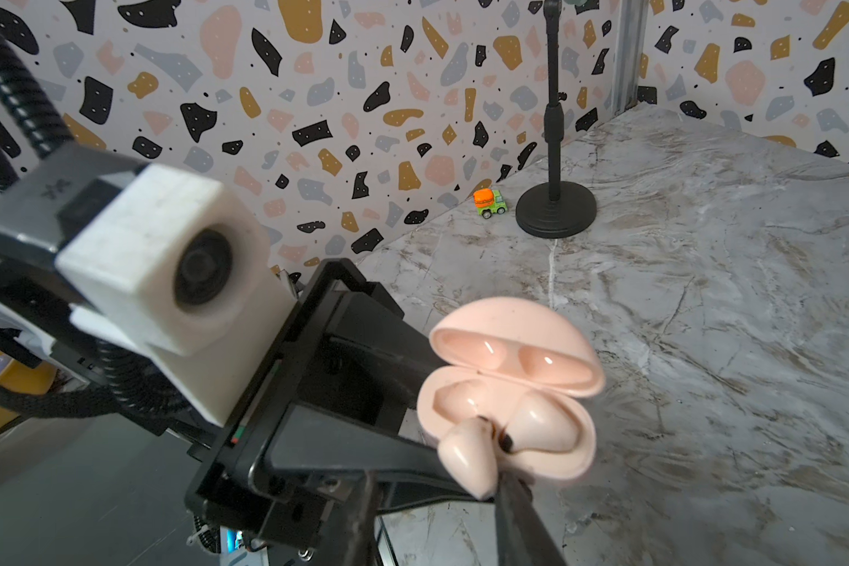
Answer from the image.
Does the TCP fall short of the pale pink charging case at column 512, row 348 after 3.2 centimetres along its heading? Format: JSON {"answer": false}
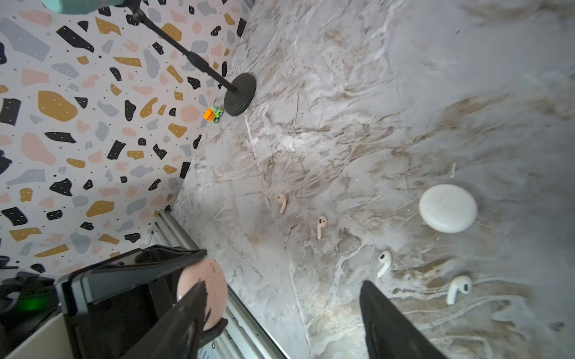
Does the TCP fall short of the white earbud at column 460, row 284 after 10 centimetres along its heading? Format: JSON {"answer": false}
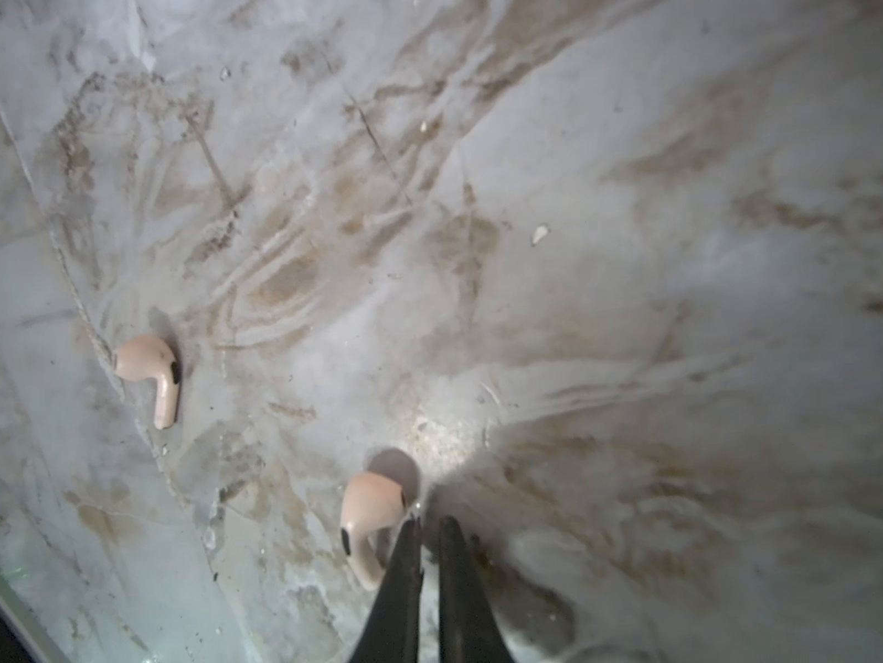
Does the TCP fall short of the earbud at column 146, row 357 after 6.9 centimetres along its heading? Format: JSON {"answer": false}
